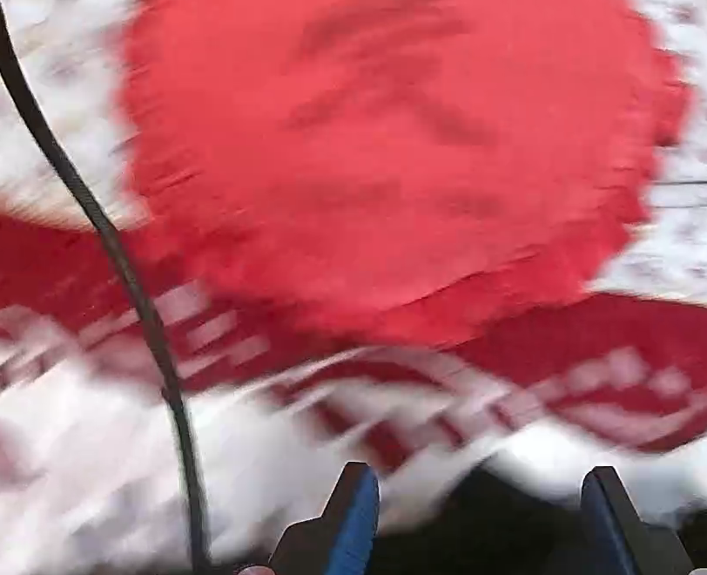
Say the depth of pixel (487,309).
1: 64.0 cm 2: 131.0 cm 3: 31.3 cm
3
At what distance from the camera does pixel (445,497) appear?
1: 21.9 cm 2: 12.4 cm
1
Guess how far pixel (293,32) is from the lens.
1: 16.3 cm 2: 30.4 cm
2
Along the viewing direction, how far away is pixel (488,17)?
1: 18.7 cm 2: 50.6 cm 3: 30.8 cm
3
